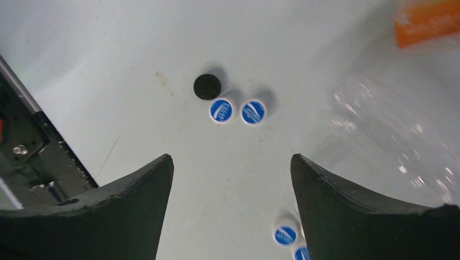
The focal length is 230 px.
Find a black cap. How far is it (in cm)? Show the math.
Position in the image: (207, 86)
Edges: (194, 85), (221, 88)
Apparent span = √((221 − 194)² + (88 − 85)²) = 27 px
Actual span ≈ 3.0 cm
Depth = focal length × actual span ÷ apparent span = 230 × 3.0 ÷ 27 = 25.6 cm
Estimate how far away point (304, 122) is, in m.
0.26
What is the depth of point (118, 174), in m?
0.31
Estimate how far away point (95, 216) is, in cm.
6.6
